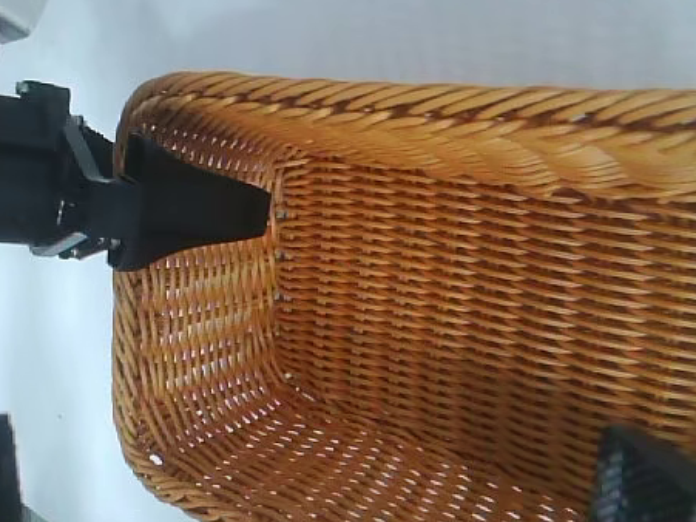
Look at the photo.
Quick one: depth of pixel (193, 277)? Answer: About 14.4 inches.
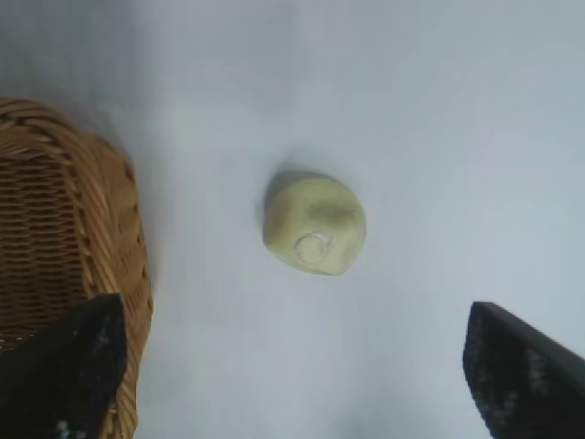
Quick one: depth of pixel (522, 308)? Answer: About 11.8 inches.
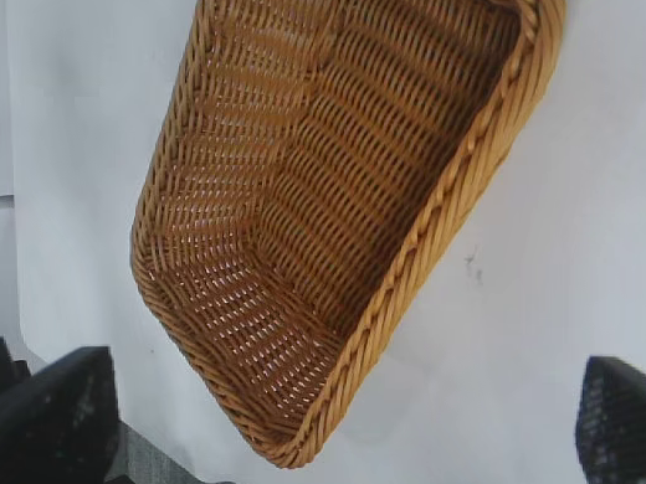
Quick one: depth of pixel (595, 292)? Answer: About 11.6 inches.
